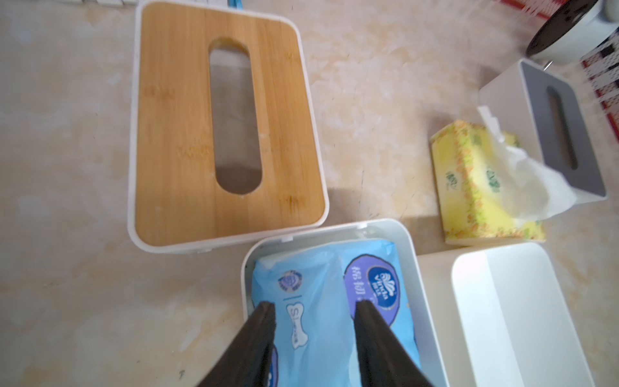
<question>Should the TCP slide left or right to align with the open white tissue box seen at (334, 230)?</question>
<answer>right</answer>
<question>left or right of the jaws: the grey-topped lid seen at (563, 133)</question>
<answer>right</answer>
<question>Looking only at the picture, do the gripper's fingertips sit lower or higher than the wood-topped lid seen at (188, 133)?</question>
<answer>lower</answer>
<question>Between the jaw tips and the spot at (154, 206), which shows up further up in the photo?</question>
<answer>the spot at (154, 206)</answer>
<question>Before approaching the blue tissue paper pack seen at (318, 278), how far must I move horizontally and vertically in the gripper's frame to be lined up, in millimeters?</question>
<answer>4 right, 20 down</answer>
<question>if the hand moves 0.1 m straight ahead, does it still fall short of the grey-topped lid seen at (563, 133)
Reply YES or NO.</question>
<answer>YES</answer>
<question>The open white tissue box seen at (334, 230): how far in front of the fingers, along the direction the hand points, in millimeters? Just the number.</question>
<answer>62</answer>
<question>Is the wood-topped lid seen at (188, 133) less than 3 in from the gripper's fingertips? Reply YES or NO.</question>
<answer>NO</answer>
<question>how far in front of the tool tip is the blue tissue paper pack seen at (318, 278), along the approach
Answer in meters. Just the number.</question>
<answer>0.037</answer>
